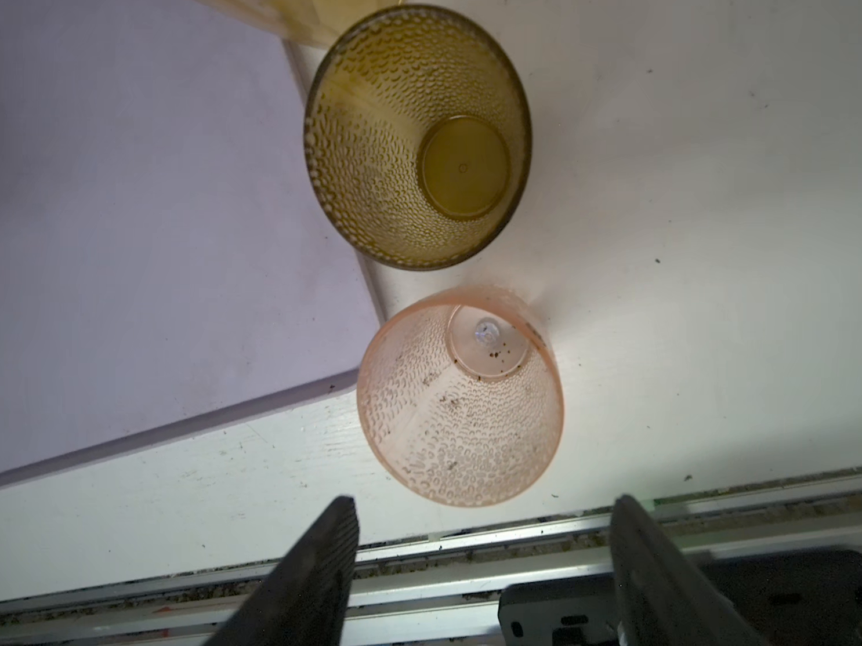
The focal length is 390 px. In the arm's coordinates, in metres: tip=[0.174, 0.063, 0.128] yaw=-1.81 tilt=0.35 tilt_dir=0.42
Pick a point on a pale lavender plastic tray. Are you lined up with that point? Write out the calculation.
Pale lavender plastic tray: at (152, 296)
Spot straight below the gripper: (529, 350)
Offset right in the picture ≈ -0.223 m
Offset up in the picture ≈ 0.020 m
Picture right, in the arm's axes = (cos(yaw), sin(yaw)) = (cos(-1.81), sin(-1.81)) = (-0.237, -0.972)
Picture up, in the arm's axes = (-sin(yaw), cos(yaw)) = (0.972, -0.237)
Move = offset right × picture right + offset up × picture up = -0.223 × (-0.237, -0.972) + 0.020 × (0.972, -0.237) = (0.072, 0.212) m
Target = tip + move = (0.174, 0.063) + (0.072, 0.212) = (0.246, 0.275) m
Distance to move = √(0.072² + 0.212²) = 0.224 m
Lined up (within 0.02 m)? 0.224 ≥ 0.02, so no
